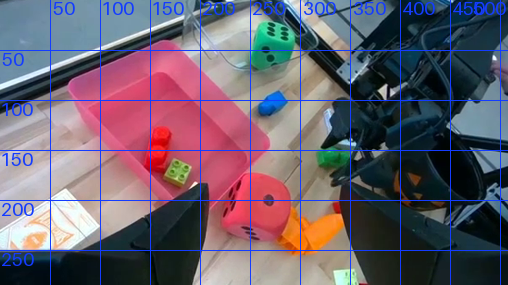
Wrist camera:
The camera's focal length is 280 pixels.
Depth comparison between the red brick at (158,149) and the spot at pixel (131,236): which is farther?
the red brick at (158,149)
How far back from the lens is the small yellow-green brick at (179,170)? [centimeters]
41.4 cm
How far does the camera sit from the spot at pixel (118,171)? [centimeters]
39.6 cm
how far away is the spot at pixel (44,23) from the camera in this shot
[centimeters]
136.1 cm
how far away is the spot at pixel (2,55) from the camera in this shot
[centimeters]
120.7 cm
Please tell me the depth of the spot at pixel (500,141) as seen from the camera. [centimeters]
59.7 cm
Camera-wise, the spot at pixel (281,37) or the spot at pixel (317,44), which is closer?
the spot at pixel (281,37)
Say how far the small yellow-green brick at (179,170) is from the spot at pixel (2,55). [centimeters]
135.4 cm
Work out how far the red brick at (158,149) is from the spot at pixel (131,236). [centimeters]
35.4 cm
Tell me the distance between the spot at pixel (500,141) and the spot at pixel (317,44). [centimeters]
47.7 cm
